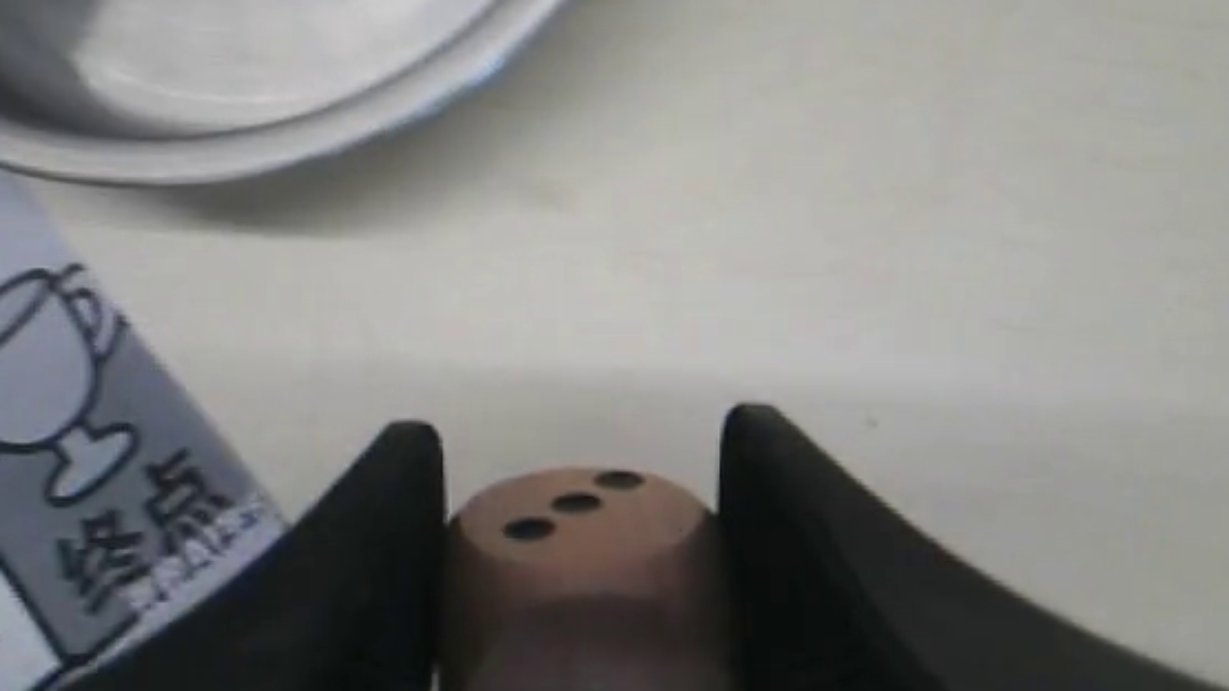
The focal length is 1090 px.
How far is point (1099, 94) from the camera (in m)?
0.212
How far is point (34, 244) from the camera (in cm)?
22.1
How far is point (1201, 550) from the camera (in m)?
0.200
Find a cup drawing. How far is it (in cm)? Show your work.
Position in the image: (12, 373)
Endpoints: (11, 453), (79, 266)
Span in pixels = √((79 − 11)² + (453 − 266)²) = 199 px
Actual span ≈ 3.9 cm
Depth = focal length × actual span ÷ span in pixels = 1090 × 3.9 ÷ 199 = 21.4 cm
